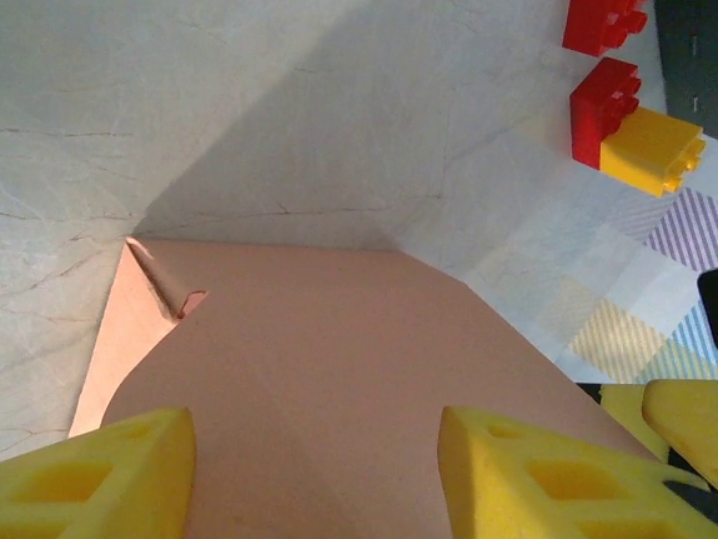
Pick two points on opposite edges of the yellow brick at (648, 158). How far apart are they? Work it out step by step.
True size ≈ 4.2 cm
Edge pixels: (638, 187), (664, 115)
Apparent size = √((664 − 638)² + (187 − 115)²) = 77 px
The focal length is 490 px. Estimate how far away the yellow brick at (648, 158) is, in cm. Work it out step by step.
Distance = focal length × true size ÷ apparent size = 490 × 4.2 ÷ 77 = 26.7 cm
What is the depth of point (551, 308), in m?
0.490
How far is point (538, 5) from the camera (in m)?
0.216
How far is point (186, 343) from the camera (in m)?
0.117
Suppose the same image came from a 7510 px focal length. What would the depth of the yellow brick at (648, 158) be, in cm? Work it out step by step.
Distance = focal length × true size ÷ apparent size = 7510 × 4.2 ÷ 77 = 409.6 cm
